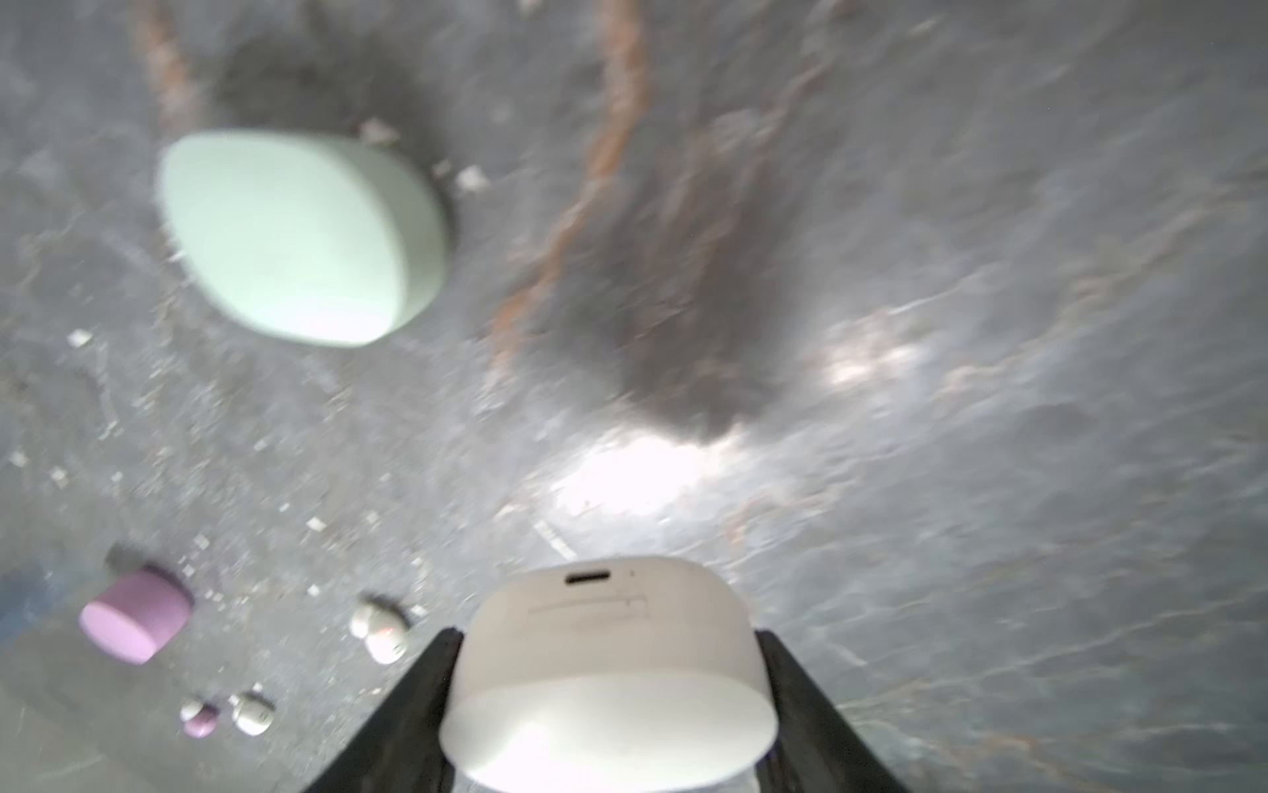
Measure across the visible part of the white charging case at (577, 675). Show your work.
Actual span ≈ 5.2 cm
Edges: (452, 675), (766, 675)
Span in the image = 766 - 452 = 314 px
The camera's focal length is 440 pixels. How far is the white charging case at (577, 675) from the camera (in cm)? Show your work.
Depth = focal length * actual span / span in the image = 440 * 5.2 / 314 = 7.3 cm
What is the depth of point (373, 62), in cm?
9.5
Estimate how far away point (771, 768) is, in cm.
8.5
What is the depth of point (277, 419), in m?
0.161
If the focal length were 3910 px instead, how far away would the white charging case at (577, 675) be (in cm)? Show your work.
Depth = focal length * actual span / span in the image = 3910 * 5.2 / 314 = 64.8 cm
